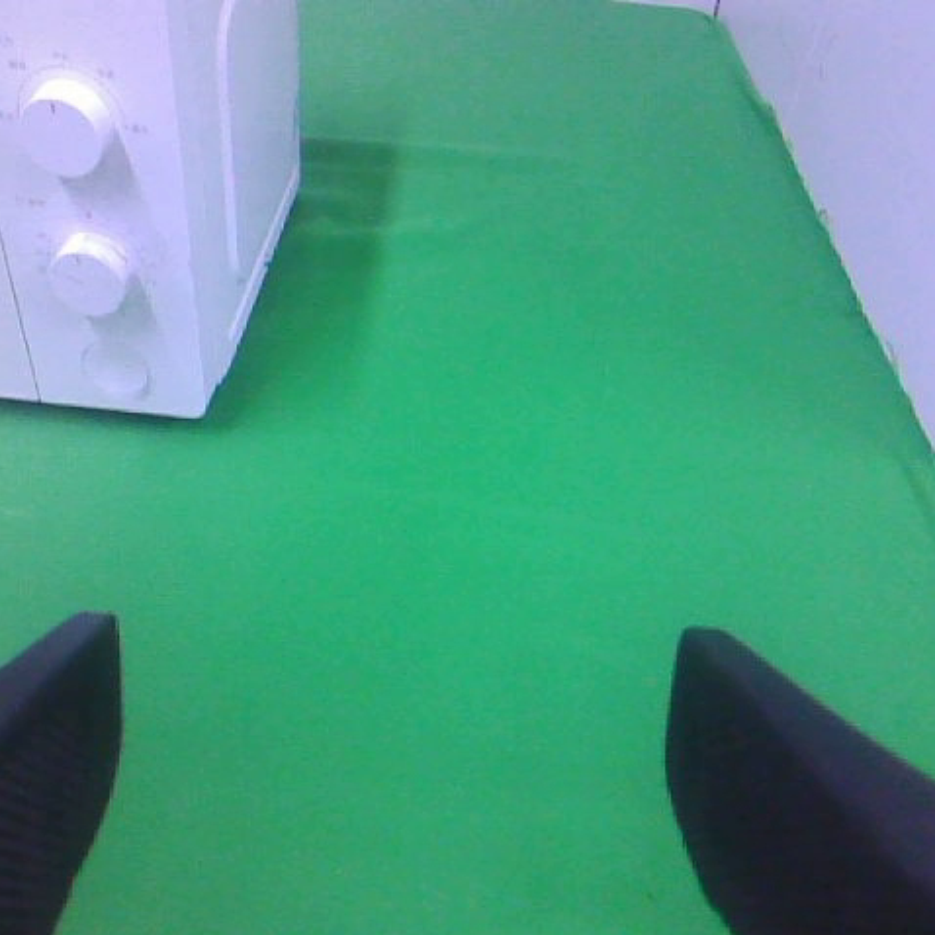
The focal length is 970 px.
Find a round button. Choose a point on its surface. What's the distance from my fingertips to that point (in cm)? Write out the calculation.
Where the fingertips would meet: at (408, 686), depth ≈ 12.0 cm
Round button: at (65, 118), depth ≈ 41.9 cm
Ahead = object depth - fingertip depth = 41.9 - 12.0 = 29.9 cm
Right of the fingertips ≈ -14.5 cm
Down from the fingertips ≈ -16.5 cm
Total distance = √(ahead² + right² + down²) = √(29.9² + (-14.5)² + (-16.5)²) = 37.1 cm
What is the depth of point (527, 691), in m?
0.443
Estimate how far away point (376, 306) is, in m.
0.662
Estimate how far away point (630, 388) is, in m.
0.611
